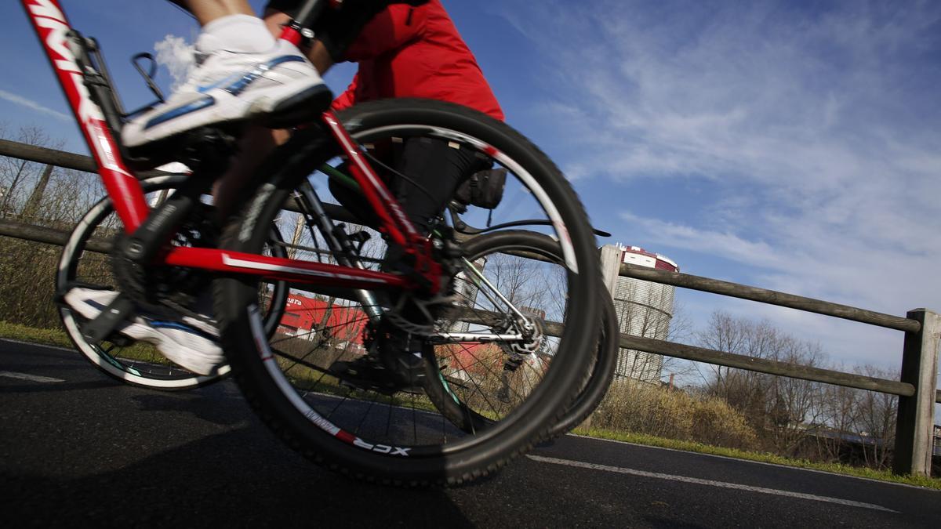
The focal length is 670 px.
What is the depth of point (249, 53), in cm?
108.8
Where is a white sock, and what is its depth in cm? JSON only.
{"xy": [235, 35], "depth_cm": 109.9}
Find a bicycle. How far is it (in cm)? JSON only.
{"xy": [168, 375], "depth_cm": 167.3}
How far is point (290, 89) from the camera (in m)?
1.065
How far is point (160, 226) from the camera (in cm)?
110.7
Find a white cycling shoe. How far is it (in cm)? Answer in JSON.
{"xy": [232, 92], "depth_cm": 107.4}
